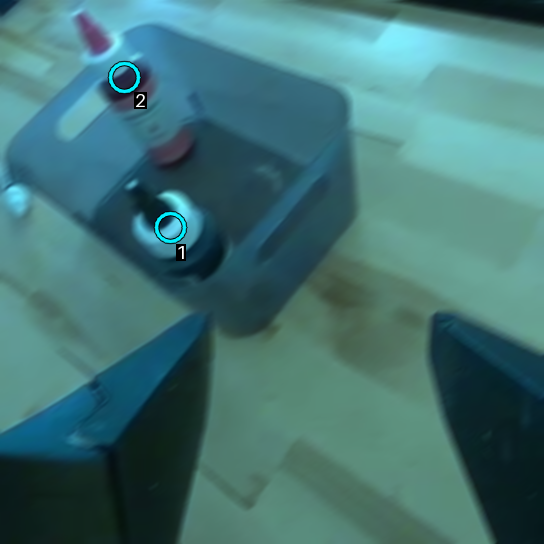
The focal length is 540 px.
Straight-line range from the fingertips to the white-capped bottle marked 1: 147 millimetres.
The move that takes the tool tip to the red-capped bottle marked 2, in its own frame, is 111 millimetres to the left, 39 millimetres up and 256 millimetres forward.
